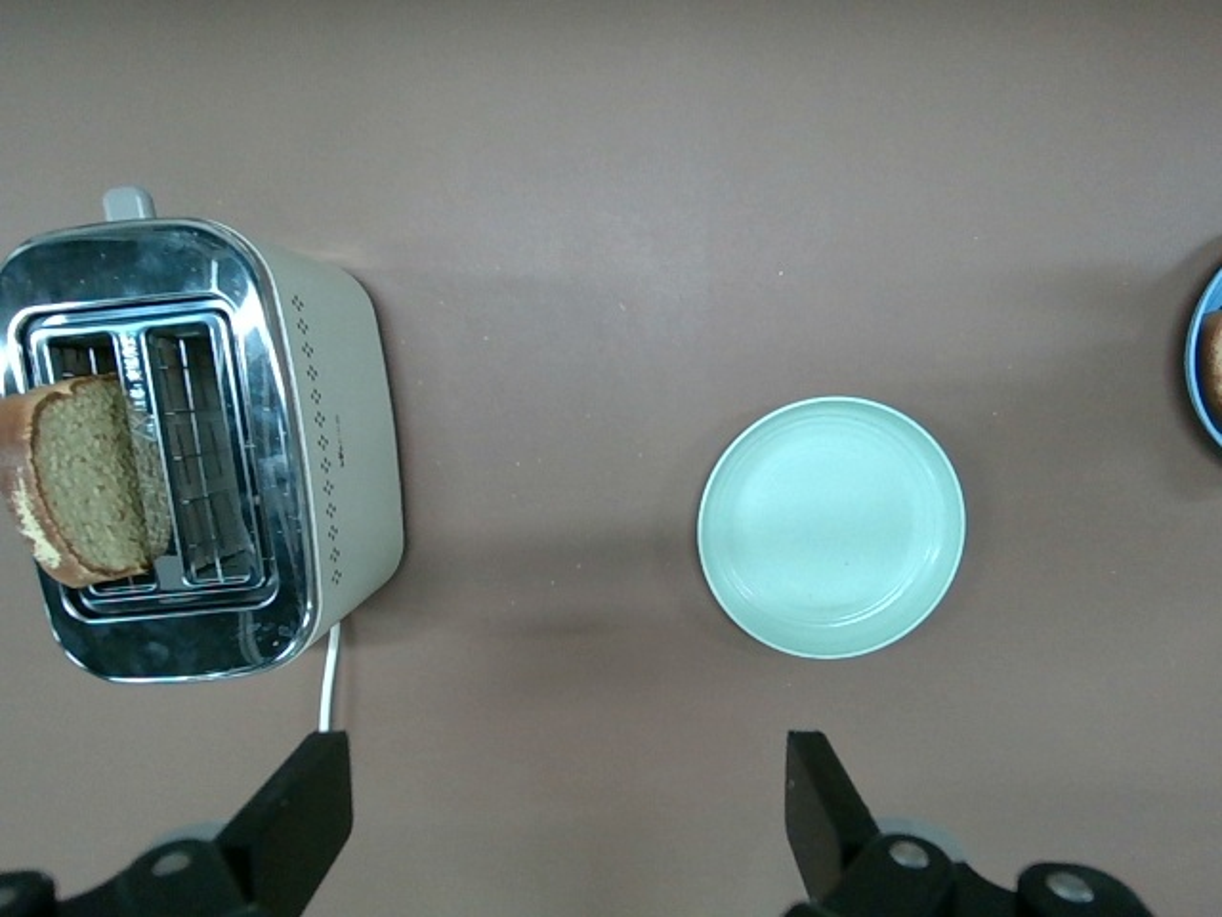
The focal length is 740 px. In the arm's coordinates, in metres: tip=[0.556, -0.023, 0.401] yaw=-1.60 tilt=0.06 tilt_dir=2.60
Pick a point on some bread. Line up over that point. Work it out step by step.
Bread: at (83, 482)
Spot straight below the gripper: (621, 470)
Error right in the picture ≈ -0.263 m
Error up in the picture ≈ 0.029 m
Picture right, in the arm's axes = (cos(yaw), sin(yaw)) = (cos(-1.60), sin(-1.60)) = (-0.029, -1.000)
Picture up, in the arm's axes = (-sin(yaw), cos(yaw)) = (1.000, -0.029)
Move = error right * picture right + error up * picture up = -0.263 * (-0.029, -1.000) + 0.029 * (1.000, -0.029) = (0.037, 0.262) m
New position = tip + move = (0.556, -0.023) + (0.037, 0.262) = (0.593, 0.239) m
Length of the move = sqrt(0.037^2 + 0.262^2) = 0.265 m
Already lined up (within 0.02 m)? 0.265 >= 0.02, so no
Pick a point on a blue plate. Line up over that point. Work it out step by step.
Blue plate: at (833, 520)
Spot straight below the gripper: (621, 470)
Error right in the picture ≈ 0.162 m
Error up in the picture ≈ -0.041 m
Picture right, in the arm's axes = (cos(yaw), sin(yaw)) = (cos(-1.60), sin(-1.60)) = (-0.029, -1.000)
Picture up, in the arm's axes = (-sin(yaw), cos(yaw)) = (1.000, -0.029)
Move = error right * picture right + error up * picture up = 0.162 * (-0.029, -1.000) + (-0.041) * (1.000, -0.029) = (-0.046, -0.161) m
New position = tip + move = (0.556, -0.023) + (-0.046, -0.161) = (0.510, -0.184) m
Length of the move = sqrt((-0.046)^2 + (-0.161)^2) = 0.167 m
Already lined up (within 0.02 m)? 0.167 >= 0.02, so no
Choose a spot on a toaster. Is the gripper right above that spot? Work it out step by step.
Toaster: at (239, 342)
Spot straight below the gripper: (621, 470)
Error right in the picture ≈ -0.190 m
Error up in the picture ≈ 0.097 m
Picture right, in the arm's axes = (cos(yaw), sin(yaw)) = (cos(-1.60), sin(-1.60)) = (-0.029, -1.000)
Picture up, in the arm's axes = (-sin(yaw), cos(yaw)) = (1.000, -0.029)
Move = error right * picture right + error up * picture up = -0.190 * (-0.029, -1.000) + 0.097 * (1.000, -0.029) = (0.103, 0.187) m
New position = tip + move = (0.556, -0.023) + (0.103, 0.187) = (0.659, 0.164) m
Length of the move = sqrt(0.103^2 + 0.187^2) = 0.213 m
Lined up (within 0.02 m)? 0.213 >= 0.02, so no
